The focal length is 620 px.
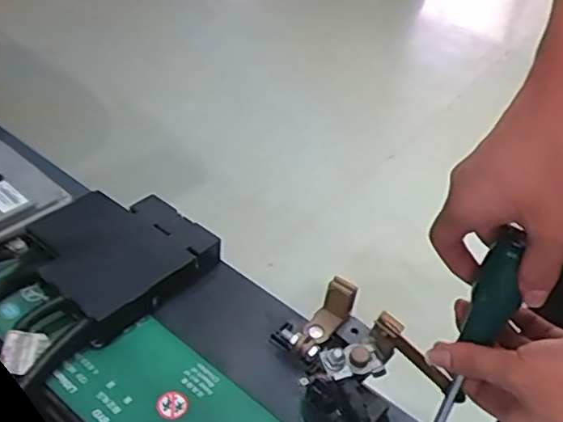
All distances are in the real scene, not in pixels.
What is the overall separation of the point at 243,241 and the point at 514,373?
84.1 centimetres

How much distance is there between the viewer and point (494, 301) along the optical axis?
0.372 meters

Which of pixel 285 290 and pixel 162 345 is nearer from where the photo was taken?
pixel 162 345

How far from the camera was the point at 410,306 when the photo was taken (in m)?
1.056

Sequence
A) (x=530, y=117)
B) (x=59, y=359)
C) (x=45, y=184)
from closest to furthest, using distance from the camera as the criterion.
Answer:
(x=530, y=117)
(x=59, y=359)
(x=45, y=184)

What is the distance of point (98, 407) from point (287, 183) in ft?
2.888

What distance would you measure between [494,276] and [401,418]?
0.250 metres

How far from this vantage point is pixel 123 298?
0.525m

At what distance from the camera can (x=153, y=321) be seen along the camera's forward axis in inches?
21.51

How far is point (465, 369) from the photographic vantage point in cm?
38.4

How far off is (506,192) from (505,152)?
0.020m

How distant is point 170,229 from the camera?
599 mm

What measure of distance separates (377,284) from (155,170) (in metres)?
0.601

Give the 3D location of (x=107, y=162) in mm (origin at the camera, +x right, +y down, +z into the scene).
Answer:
(-375, -105, 1330)

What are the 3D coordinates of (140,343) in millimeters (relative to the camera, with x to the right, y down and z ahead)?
(-121, 114, 530)

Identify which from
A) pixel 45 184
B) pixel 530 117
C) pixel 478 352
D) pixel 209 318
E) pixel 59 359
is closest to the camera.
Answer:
pixel 530 117

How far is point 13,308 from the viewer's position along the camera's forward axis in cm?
54.4

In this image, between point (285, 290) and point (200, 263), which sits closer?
point (200, 263)

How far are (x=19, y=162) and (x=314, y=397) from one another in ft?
1.525

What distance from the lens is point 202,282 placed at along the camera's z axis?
0.585 m

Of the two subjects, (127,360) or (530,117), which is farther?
(127,360)

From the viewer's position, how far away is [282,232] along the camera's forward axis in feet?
4.049

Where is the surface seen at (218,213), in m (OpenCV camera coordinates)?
(-0.131, 0.006, 1.281)
